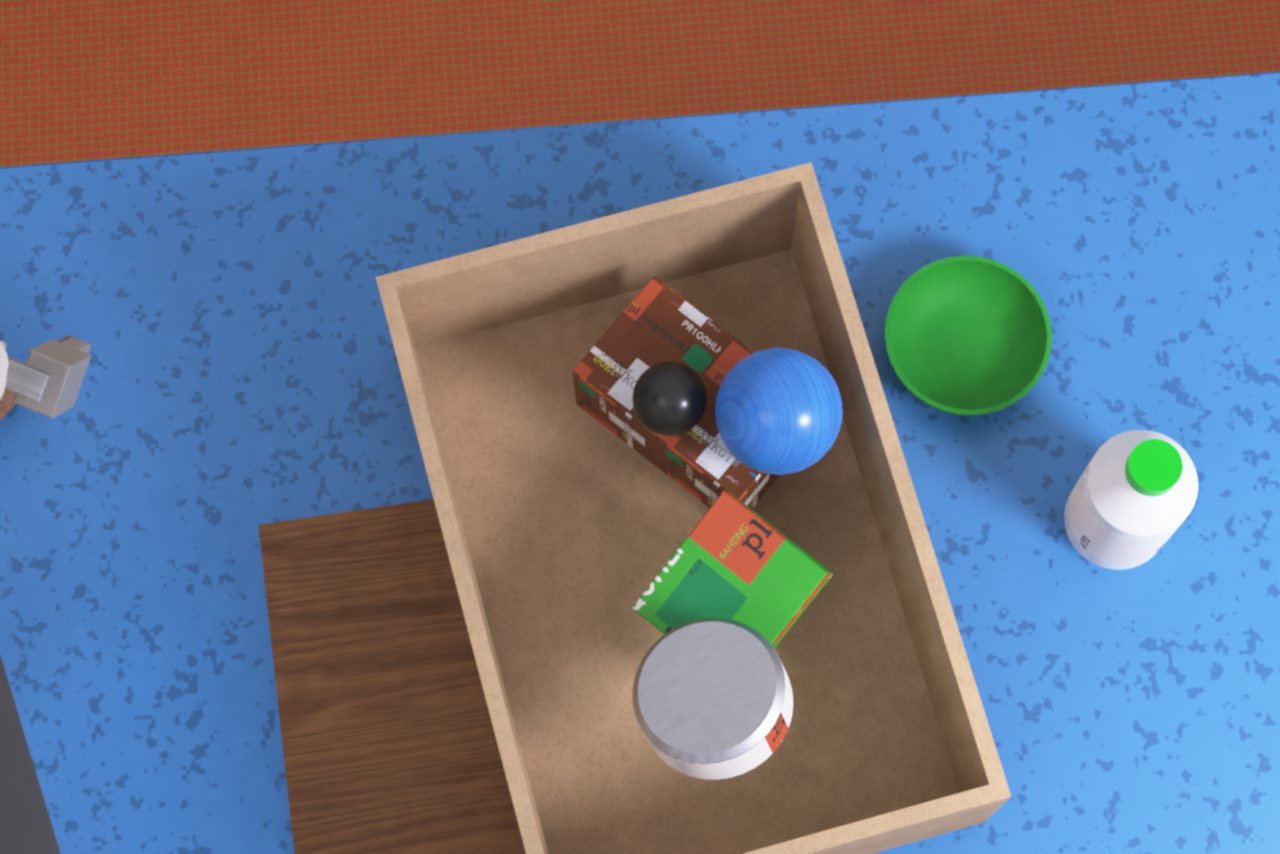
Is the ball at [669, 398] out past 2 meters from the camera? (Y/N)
N

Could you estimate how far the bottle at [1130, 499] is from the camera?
around 1.41 meters

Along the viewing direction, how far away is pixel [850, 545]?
around 1.51 meters

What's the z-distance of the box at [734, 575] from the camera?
around 1.41 meters

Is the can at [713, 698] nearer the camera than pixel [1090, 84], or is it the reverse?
the can at [713, 698]

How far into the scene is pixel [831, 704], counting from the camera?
around 1.48 meters

